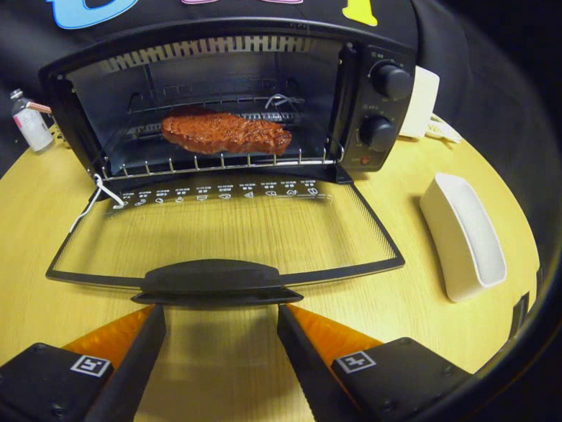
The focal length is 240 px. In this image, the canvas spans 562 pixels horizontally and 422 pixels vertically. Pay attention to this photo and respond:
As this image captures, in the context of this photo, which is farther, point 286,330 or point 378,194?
point 378,194

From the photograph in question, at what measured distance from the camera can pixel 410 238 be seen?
22.4 cm

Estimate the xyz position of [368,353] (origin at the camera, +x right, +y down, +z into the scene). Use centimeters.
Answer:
(4.2, 6.6, 7.7)

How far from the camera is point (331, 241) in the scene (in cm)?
21.0

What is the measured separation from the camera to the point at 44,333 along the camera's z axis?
0.103 m

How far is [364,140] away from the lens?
0.210 metres

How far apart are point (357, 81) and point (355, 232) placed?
155 mm

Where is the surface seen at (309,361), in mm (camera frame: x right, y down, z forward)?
(18, 74, 84)

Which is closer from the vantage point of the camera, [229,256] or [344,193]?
[229,256]

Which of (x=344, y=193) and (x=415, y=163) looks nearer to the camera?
(x=344, y=193)

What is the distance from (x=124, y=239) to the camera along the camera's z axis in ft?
0.615

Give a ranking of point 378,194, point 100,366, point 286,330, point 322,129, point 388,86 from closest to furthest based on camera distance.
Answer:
point 100,366, point 286,330, point 388,86, point 322,129, point 378,194

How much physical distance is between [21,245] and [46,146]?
0.300 metres

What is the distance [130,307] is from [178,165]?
157mm

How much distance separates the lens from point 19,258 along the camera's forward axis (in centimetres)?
14.4

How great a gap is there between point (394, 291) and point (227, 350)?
14.7cm

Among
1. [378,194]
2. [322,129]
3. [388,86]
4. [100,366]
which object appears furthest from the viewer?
[378,194]

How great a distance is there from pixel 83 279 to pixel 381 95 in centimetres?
31.2

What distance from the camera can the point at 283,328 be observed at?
132mm

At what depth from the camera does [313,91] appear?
0.743 ft

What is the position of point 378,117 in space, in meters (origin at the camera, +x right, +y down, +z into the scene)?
(0.098, -0.098, 0.194)

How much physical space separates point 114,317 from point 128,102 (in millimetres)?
289

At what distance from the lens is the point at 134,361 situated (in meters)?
0.066
